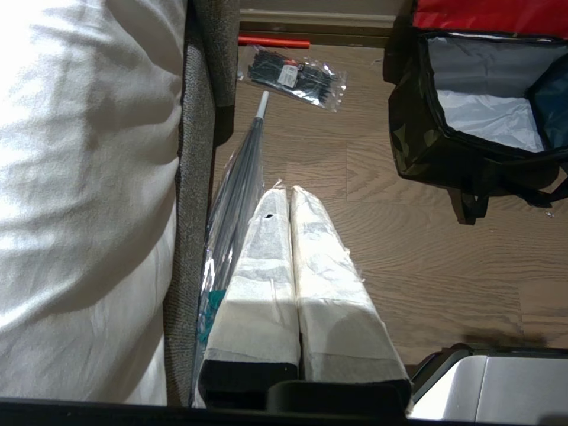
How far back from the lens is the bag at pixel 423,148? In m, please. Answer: 0.711 metres
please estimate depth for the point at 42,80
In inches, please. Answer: 7.4 inches
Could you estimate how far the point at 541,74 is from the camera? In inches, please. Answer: 31.4 inches
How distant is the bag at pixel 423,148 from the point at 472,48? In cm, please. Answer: 21.0 centimetres
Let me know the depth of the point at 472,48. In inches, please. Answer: 28.8 inches
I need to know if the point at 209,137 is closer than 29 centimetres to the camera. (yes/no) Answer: No
